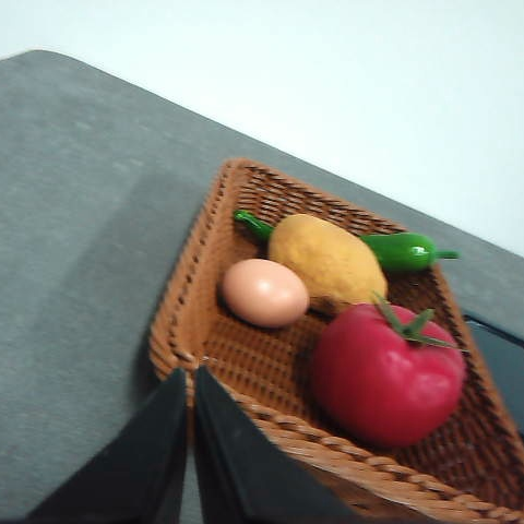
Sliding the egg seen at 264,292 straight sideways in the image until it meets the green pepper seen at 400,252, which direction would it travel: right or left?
right
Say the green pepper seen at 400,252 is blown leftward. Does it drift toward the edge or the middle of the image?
the middle
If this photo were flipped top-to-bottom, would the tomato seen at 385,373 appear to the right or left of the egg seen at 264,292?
right
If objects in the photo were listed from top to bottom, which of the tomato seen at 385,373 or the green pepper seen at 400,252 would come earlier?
the green pepper
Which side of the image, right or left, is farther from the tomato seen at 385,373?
left
